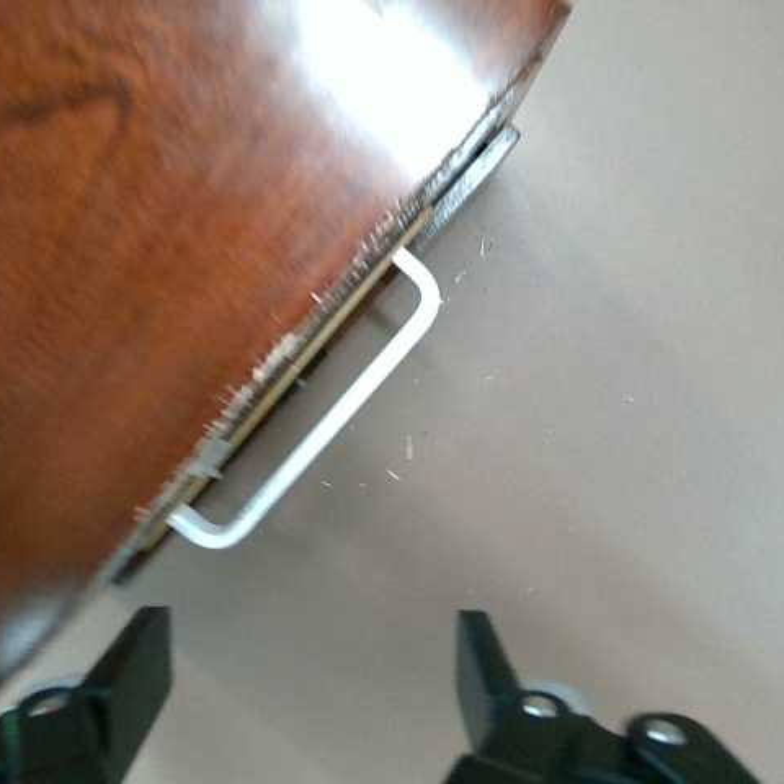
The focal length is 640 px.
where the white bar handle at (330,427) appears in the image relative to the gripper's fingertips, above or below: above
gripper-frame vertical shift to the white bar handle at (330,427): 3.5 centimeters up
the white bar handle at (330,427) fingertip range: 15.8 centimeters
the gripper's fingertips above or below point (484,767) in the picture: above
